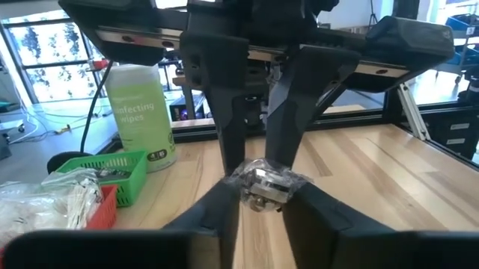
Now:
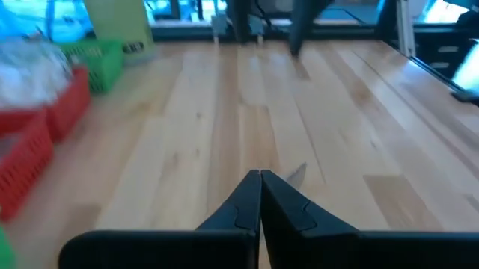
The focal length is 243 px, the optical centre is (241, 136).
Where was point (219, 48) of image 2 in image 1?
hidden
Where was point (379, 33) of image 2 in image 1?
[387, 117]
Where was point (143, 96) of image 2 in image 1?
[166, 207]
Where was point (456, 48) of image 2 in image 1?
[467, 125]
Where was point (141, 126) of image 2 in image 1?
hidden
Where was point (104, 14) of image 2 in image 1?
[132, 130]
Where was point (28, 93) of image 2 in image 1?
[60, 225]
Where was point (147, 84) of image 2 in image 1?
[170, 192]
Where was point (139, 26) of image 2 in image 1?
[163, 137]
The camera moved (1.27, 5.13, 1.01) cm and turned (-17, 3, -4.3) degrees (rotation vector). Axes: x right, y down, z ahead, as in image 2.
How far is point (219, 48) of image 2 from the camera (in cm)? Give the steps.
In image 1: hidden, so can't triangulate
Depth: about 56.6 cm
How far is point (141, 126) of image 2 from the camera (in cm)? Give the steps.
In image 1: hidden, so can't triangulate
Depth: about 33.2 cm
